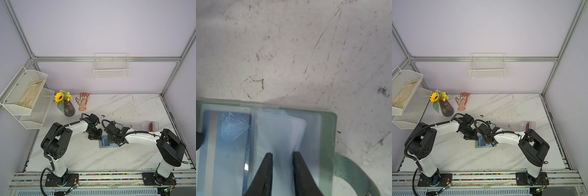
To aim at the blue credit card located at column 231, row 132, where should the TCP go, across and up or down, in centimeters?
5.4 left, 0.2 up
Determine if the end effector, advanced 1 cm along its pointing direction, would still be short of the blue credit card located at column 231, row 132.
Yes
